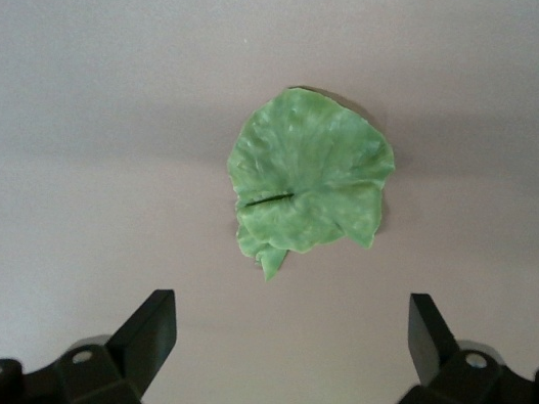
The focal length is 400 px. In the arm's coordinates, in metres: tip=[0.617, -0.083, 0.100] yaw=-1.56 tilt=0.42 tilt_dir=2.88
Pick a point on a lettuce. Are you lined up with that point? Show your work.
Lettuce: pixel (310, 181)
Spot straight below the gripper: (318, 192)
Error right in the image ≈ -0.005 m
Error up in the image ≈ 0.007 m
Image right, in the arm's axes = (cos(yaw), sin(yaw)) = (cos(-1.56), sin(-1.56)) = (0.011, -1.000)
Image up, in the arm's axes = (-sin(yaw), cos(yaw)) = (1.000, 0.011)
Move = error right × image right + error up × image up = -0.005 × (0.011, -1.000) + 0.007 × (1.000, 0.011) = (0.007, 0.005) m
Goal = tip + move = (0.617, -0.083) + (0.007, 0.005) = (0.624, -0.078) m
Length of the move = √(0.007² + 0.005²) = 0.009 m
Lined up (within 0.02 m)? 0.009 < 0.02, so yes
